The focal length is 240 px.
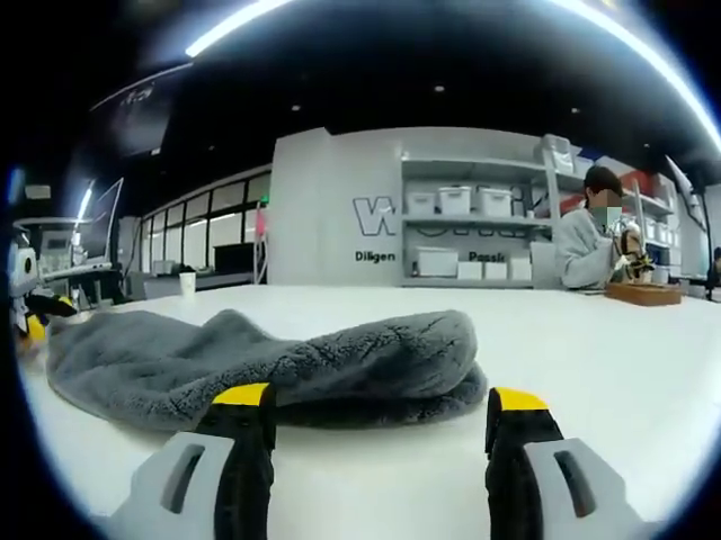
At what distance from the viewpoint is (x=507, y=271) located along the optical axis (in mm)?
2130

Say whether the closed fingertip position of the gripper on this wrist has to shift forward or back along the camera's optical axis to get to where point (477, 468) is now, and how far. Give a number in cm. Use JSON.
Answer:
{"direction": "back", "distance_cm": 3.4}

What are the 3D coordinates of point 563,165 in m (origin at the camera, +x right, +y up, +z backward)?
(1.968, 1.193, -1.659)

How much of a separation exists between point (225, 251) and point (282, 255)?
1.576 metres

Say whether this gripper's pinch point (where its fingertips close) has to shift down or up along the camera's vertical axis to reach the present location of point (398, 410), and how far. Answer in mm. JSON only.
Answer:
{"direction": "down", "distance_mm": 39}

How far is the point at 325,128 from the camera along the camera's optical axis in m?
2.560

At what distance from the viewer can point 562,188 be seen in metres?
2.003

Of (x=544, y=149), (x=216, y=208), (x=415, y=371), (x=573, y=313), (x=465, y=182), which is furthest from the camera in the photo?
(x=216, y=208)

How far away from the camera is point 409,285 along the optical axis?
2.200 metres

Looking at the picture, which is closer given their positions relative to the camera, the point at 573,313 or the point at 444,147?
the point at 573,313

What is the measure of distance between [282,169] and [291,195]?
1.364ft

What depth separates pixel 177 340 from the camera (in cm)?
24.1

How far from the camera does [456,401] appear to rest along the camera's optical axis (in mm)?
160

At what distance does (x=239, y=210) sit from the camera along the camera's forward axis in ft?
11.711

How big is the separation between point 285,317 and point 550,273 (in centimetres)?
129.6

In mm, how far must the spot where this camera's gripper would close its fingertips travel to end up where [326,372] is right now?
41

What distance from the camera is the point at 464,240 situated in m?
2.495

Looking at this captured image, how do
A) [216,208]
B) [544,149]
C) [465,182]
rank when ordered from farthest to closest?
[216,208] > [465,182] > [544,149]

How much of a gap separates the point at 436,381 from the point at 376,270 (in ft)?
8.486

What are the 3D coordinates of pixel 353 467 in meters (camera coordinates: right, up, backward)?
(-0.012, -0.105, -0.103)

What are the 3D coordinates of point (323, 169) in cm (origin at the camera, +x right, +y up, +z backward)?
(-61.7, 137.6, -266.3)

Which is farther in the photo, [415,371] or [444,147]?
[444,147]

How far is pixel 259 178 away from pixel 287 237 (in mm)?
1674

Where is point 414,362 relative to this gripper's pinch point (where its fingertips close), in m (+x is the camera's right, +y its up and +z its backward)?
(0.014, 0.004, -0.013)

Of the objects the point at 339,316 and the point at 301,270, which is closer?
the point at 339,316

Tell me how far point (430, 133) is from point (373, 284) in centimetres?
200.2

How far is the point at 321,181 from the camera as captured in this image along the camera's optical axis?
105.28 inches
